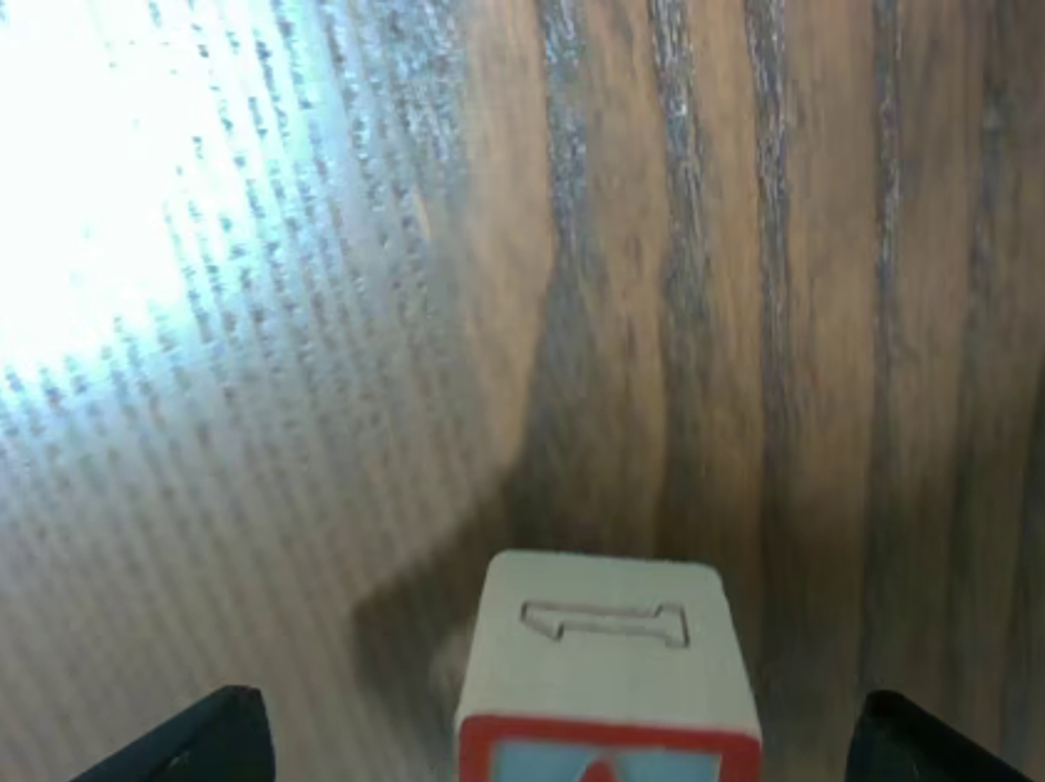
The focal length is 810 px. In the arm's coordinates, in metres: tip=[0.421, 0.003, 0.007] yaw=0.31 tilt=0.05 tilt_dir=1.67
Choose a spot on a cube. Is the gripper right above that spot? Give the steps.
Cube: pixel (609, 731)
Spot straight below the gripper: (544, 733)
Error right in the picture: about 0.007 m
Error up in the picture: about 0.012 m
Picture right, in the arm's axes = (cos(yaw), sin(yaw)) = (cos(0.31), sin(0.31)) = (0.952, 0.305)
Picture up, in the arm's axes = (-sin(yaw), cos(yaw)) = (-0.305, 0.952)
Move = error right * picture right + error up * picture up = 0.007 * (0.952, 0.305) + 0.012 * (-0.305, 0.952) = (0.003, 0.014) m
Target = tip + move = (0.421, 0.003) + (0.003, 0.014) = (0.424, 0.017) m
Length of the move = sqrt(0.003^2 + 0.014^2) = 0.014 m
Lined up (within 0.02 m)? 0.014 < 0.02, so yes
